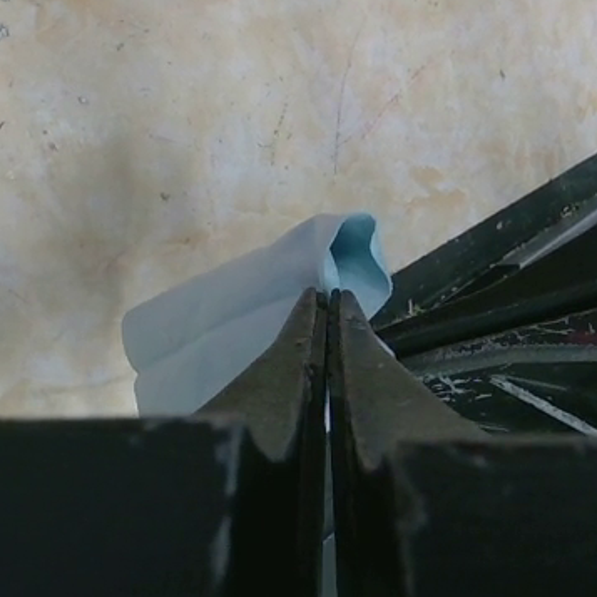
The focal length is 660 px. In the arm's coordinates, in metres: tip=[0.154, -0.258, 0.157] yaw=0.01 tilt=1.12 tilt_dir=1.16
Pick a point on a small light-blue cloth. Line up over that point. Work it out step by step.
Small light-blue cloth: at (196, 335)
Where the gripper would land: (98, 296)
Gap right in the image ≈ -0.009 m (measured parallel to the ground, though from here the point appears right of the landing spot)
Gap up in the image ≈ -0.008 m
Image right, in the arm's axes = (cos(yaw), sin(yaw)) = (cos(0.01), sin(0.01)) = (1.000, 0.010)
Image up, in the arm's axes = (-sin(yaw), cos(yaw)) = (-0.010, 1.000)
Move = gap right · image right + gap up · image up = -0.009 · (1.000, 0.010) + (-0.008) · (-0.010, 1.000) = (-0.009, -0.008) m
Target = tip + move = (0.154, -0.258) + (-0.009, -0.008) = (0.145, -0.266) m
Length of the move = √((-0.009)² + (-0.008)²) = 0.012 m
Lined up to begin with (within 0.02 m)? 0.012 < 0.02, so yes
